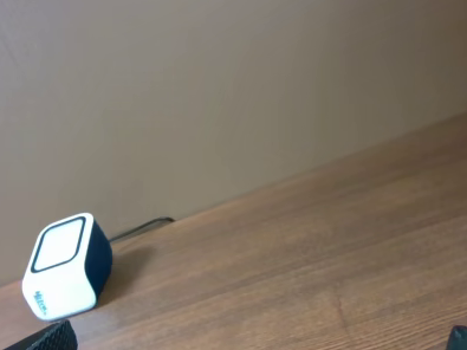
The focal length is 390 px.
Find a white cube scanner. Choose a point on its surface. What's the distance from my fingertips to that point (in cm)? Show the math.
Where the fingertips would meet: at (259, 342), depth ~ 9.5 cm
White cube scanner: at (67, 272), depth ~ 46.8 cm
Forward = object depth - fingertip depth = 46.8 - 9.5 = 37.3 cm
Right of the fingertips ~ -23.6 cm
Down from the fingertips ~ 5.2 cm
Total distance = sqrt(forward**2 + right**2 + down**2) = sqrt(37.3**2 + (-23.6)**2 + 5.2**2) = 44.4 cm
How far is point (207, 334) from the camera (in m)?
0.37
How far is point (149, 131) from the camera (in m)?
0.57
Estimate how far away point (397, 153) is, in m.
0.58
